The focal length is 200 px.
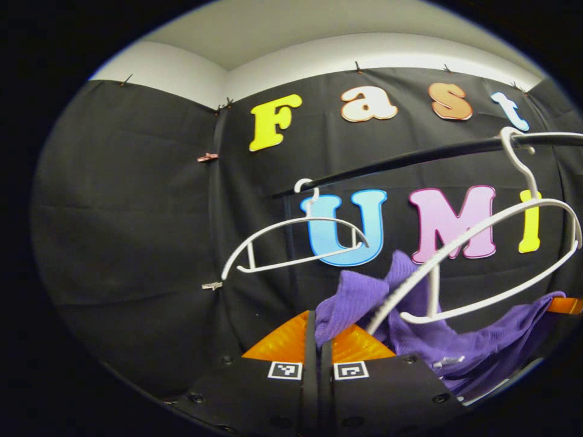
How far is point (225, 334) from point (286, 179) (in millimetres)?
1000

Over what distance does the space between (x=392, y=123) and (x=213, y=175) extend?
2.910ft

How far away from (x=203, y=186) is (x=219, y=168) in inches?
5.28

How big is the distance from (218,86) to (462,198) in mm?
1901

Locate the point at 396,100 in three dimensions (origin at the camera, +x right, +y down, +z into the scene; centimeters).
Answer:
(41.3, -56.5, 57.3)

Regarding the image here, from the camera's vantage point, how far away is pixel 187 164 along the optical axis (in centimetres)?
85.0

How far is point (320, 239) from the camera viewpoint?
0.73m

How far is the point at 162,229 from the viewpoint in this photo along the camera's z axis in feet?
2.40

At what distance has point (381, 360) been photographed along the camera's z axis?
0.187 ft

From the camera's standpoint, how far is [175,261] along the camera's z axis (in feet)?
2.51

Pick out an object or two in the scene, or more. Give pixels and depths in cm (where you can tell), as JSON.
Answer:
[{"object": "wall cloth", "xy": [207, 157], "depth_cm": 92.8}, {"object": "purple garment", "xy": [464, 346]}, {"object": "black rail", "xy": [416, 159], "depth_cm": 18.0}, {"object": "bare white hanger", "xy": [477, 261]}]

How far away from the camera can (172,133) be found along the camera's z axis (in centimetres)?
75.2

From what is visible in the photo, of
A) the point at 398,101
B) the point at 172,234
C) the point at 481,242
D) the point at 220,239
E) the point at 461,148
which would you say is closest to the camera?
the point at 461,148

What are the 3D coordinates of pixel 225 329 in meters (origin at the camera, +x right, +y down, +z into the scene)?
(-0.401, 0.701, 0.886)

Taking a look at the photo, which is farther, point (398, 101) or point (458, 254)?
point (398, 101)

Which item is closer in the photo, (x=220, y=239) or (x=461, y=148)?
(x=461, y=148)

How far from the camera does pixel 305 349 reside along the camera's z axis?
0.260ft

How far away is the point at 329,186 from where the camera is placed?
2.322ft
